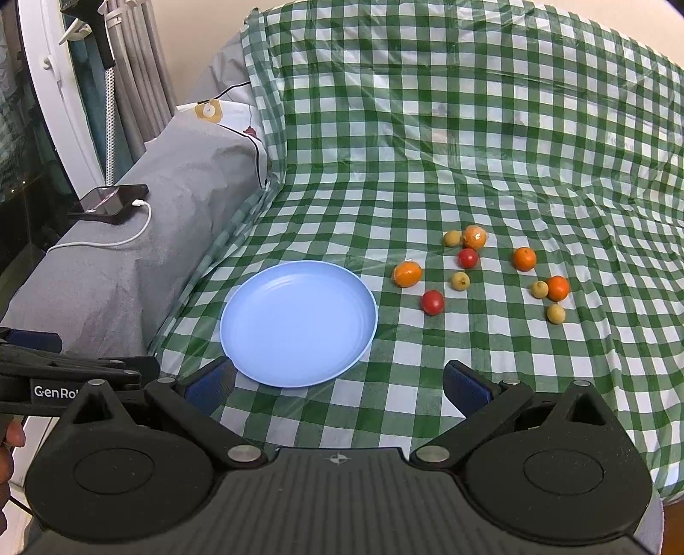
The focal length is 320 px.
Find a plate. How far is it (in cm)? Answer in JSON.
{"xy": [299, 325], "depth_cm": 40.2}
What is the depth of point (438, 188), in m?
0.591
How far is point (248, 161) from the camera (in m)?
0.570
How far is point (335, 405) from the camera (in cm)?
32.9
